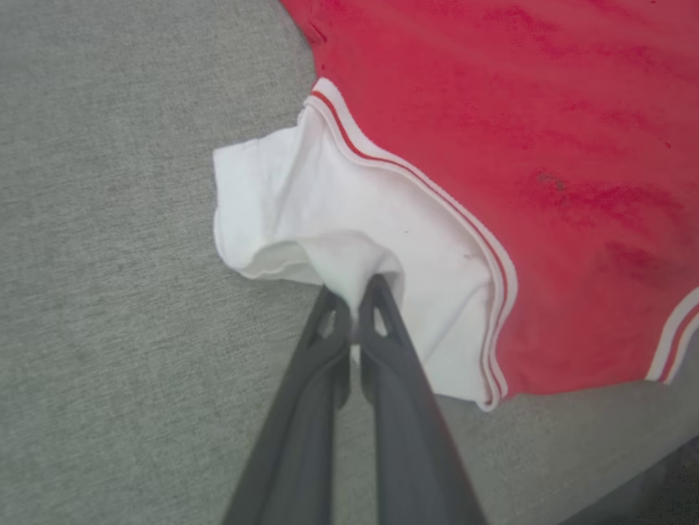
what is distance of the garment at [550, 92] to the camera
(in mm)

211

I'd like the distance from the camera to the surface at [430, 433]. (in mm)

63

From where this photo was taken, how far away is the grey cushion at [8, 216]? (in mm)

163

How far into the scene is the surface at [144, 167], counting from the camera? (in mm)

176

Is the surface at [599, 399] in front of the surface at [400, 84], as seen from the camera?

Yes.

